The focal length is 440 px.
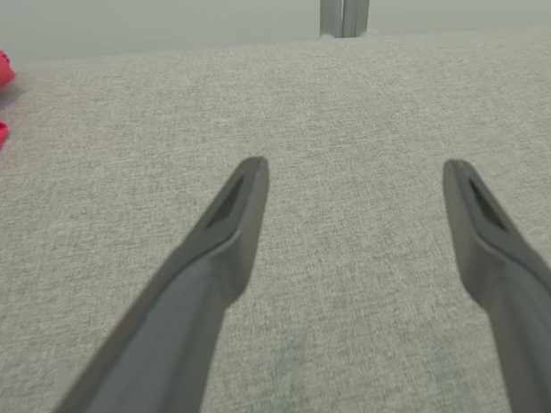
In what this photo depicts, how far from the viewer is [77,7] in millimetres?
563

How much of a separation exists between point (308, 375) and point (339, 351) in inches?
0.49

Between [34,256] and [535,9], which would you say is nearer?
[34,256]

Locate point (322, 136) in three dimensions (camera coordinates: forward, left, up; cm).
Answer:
(22.5, -2.4, 3.7)

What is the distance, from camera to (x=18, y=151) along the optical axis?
9.10 inches

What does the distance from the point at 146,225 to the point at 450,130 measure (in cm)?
15.8

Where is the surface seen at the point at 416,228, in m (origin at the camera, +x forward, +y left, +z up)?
(0.177, -0.059, -0.009)

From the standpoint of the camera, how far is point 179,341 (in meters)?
0.072

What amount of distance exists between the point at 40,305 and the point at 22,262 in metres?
0.024

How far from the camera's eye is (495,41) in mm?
322

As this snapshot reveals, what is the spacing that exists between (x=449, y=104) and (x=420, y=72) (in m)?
0.048

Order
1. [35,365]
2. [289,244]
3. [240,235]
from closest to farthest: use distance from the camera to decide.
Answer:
[240,235], [35,365], [289,244]

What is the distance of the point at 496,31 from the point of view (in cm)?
34.0

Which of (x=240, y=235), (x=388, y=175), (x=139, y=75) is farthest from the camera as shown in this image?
(x=139, y=75)

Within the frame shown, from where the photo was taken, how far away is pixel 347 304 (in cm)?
15.7

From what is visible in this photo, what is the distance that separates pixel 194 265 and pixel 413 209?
0.129m

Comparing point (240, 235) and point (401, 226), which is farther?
point (401, 226)

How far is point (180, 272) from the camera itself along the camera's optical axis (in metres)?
0.078

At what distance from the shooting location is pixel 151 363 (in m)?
0.068

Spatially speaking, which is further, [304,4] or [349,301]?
[304,4]

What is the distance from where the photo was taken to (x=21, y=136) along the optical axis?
0.789ft

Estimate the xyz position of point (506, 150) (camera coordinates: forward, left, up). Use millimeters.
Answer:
(208, -119, 28)

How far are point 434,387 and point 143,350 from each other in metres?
0.102
